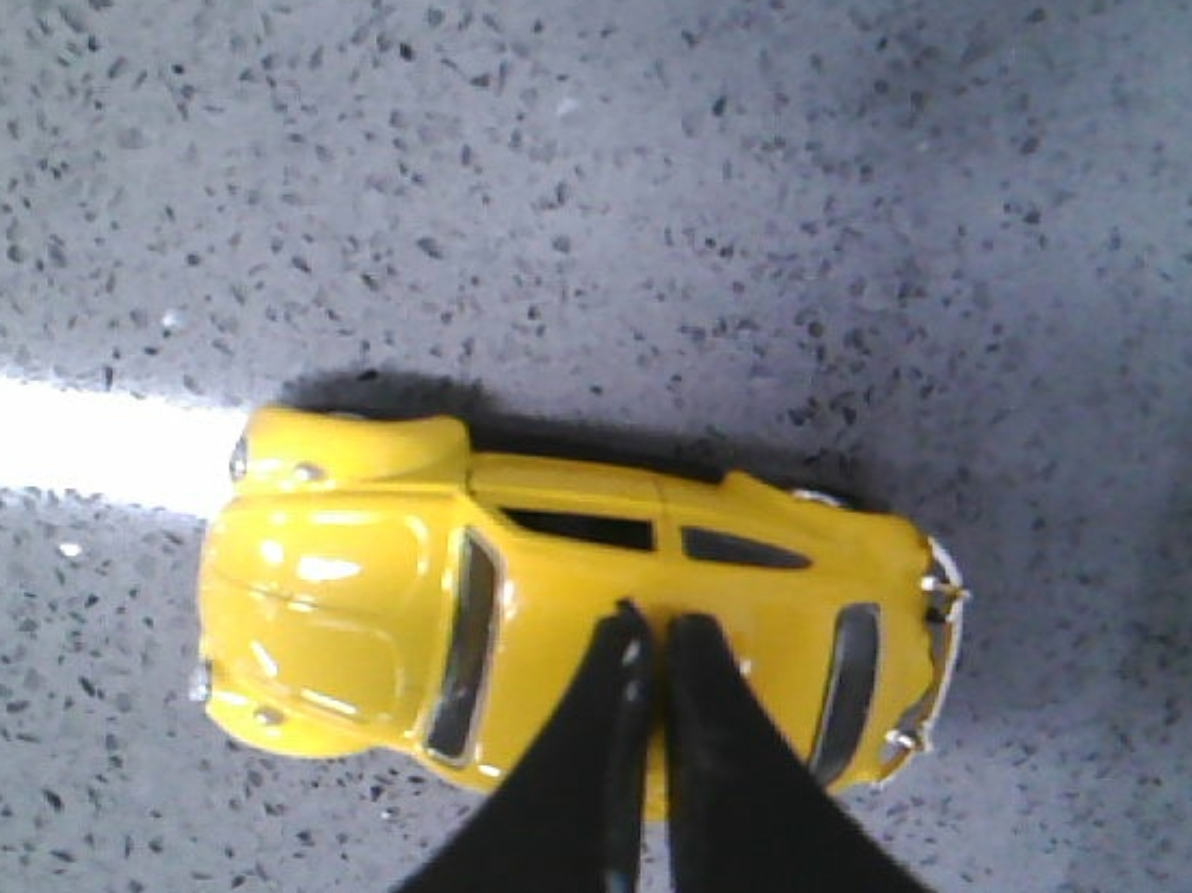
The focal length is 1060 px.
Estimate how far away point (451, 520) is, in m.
0.131
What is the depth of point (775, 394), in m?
0.164
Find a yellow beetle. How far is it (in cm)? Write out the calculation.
Pixel: (409, 587)
Edge pixels: (201, 556), (944, 690)
Size in pixels = √((944 − 201)² + (690 − 556)²) = 755 px
Actual size ≈ 10.1 cm
Distance from the camera = focal length × actual size / size in pixels = 1060 × 10.1 / 755 = 14.2 cm
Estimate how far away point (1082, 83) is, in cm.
16.3
